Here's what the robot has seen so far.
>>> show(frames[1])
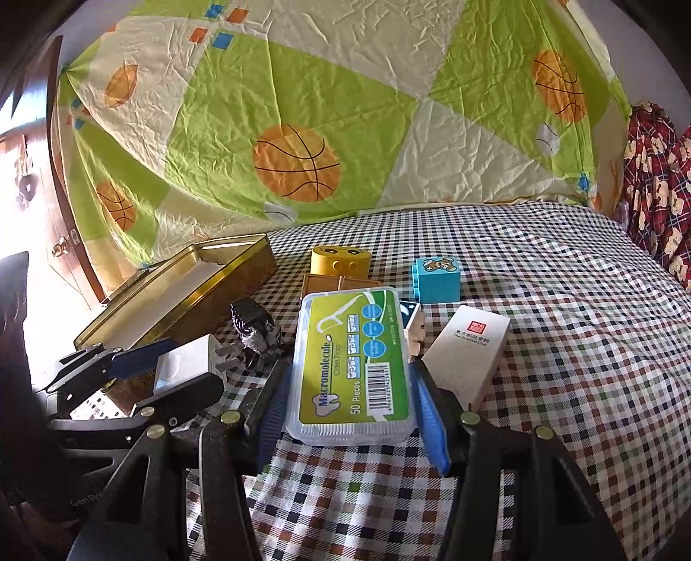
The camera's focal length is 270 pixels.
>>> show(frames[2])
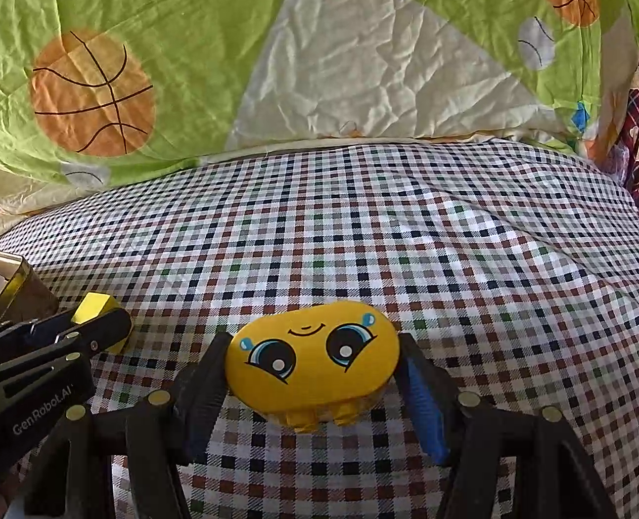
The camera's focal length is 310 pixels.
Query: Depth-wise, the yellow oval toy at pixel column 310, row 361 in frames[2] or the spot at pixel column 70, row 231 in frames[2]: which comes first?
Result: The yellow oval toy at pixel column 310, row 361 in frames[2].
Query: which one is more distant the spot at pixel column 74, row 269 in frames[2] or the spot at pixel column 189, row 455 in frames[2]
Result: The spot at pixel column 74, row 269 in frames[2].
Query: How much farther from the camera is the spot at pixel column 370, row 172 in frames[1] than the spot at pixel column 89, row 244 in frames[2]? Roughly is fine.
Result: 7 inches.
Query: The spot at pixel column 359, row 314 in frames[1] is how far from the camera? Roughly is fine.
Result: 5 inches.
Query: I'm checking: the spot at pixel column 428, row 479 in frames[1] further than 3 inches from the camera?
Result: Yes.
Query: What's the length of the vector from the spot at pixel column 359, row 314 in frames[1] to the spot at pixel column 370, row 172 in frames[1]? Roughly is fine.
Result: 15 inches.
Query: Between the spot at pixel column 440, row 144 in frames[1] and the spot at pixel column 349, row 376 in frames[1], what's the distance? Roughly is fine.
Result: 17 inches.
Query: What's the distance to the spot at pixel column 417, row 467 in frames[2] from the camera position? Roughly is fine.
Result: 4 inches.
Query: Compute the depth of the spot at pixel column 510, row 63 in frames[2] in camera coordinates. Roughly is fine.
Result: 9 inches.
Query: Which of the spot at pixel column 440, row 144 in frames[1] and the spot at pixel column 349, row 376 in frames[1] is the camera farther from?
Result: The spot at pixel column 440, row 144 in frames[1].
